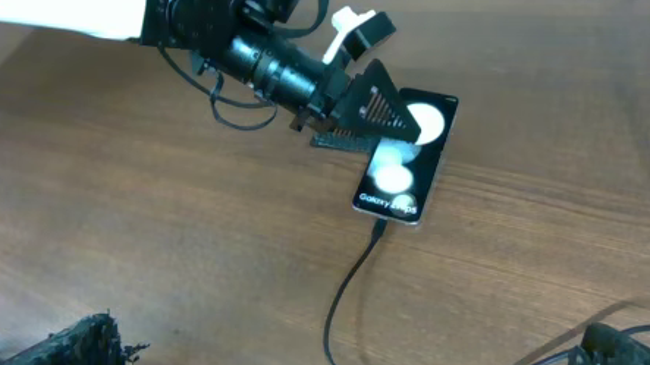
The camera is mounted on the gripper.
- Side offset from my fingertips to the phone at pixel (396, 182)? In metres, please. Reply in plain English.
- The lateral offset of the phone at pixel (396, 182) from the gripper fingertips is 0.043 m to the right.
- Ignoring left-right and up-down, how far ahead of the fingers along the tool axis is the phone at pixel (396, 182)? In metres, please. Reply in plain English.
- Counting only the direction the gripper points, the phone at pixel (396, 182) is ahead of the jaw tips by 0.367 m.
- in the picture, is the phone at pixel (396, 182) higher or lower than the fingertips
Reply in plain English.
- In the picture, the phone at pixel (396, 182) appears higher than the fingertips.
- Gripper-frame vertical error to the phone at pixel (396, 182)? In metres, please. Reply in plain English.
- In the gripper's own frame, the vertical correction needed to align with the phone at pixel (396, 182) is 0.145 m down.
